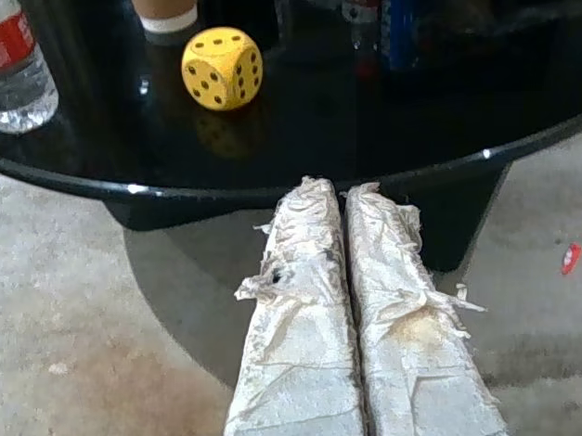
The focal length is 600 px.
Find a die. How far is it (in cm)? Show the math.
Position in the image: (222, 55)
Opposite edges: (214, 28), (230, 109)
Apparent size = √((230 - 214)² + (109 - 28)²) = 83 px
True size ≈ 6.9 cm
Distance = focal length · true size / apparent size = 600 · 6.9 / 83 = 49.9 cm
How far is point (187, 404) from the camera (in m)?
0.795
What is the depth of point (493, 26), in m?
0.563
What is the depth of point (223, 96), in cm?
49.0
